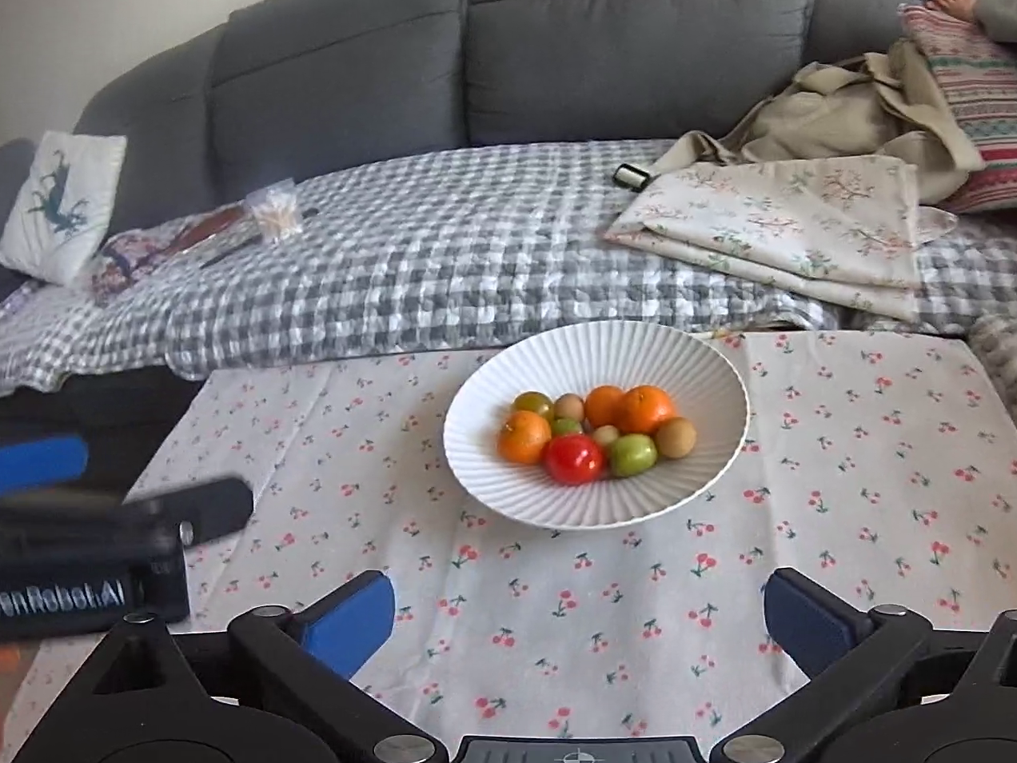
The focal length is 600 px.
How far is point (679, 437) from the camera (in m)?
0.39
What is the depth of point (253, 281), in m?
0.62
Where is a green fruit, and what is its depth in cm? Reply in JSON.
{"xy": [631, 454], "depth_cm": 38.9}
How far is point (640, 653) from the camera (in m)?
0.32
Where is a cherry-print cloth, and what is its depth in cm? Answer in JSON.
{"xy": [859, 486], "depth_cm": 37.6}
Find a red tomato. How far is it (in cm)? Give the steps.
Position in the image: (575, 458)
Opposite edges: (543, 466), (604, 454)
Size in pixels = √((604 − 543)² + (466 − 454)²) = 62 px
Actual size ≈ 4.2 cm
Distance from the camera = focal length × actual size ÷ size in pixels = 600 × 4.2 ÷ 62 = 40.6 cm
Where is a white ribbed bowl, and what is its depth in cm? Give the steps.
Position in the image: (596, 495)
Opposite edges: (443, 439), (751, 411)
Size in pixels = √((751 − 443)² + (439 − 411)²) = 309 px
Actual size ≈ 21.3 cm
Distance from the camera = focal length × actual size ÷ size in pixels = 600 × 21.3 ÷ 309 = 41.4 cm
